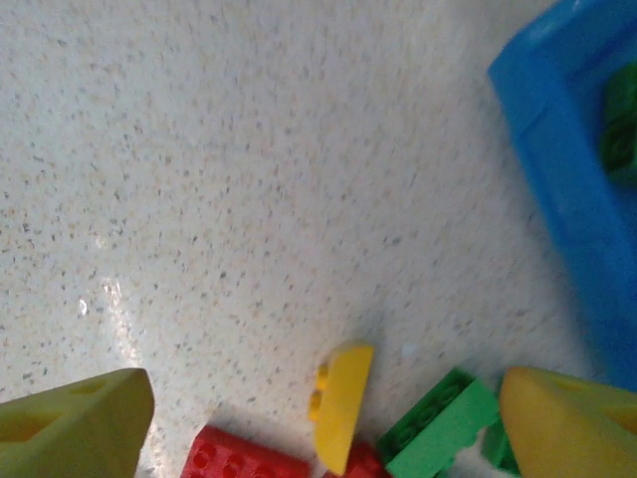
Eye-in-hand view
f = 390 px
1. Suppose someone pokes the blue tray at pixel (567, 190) so it slides left in the picture; does it go away from the centre or toward the centre of the frame?
toward the centre
2. For a grab at the centre of this view, which way should the robot correct to get the blue tray at pixel (567, 190), right or left?
right
3. Suppose someone at the camera is told the red lego at pixel (244, 459) is leftward of the green lego at pixel (439, 424). Were they told the truth?
yes
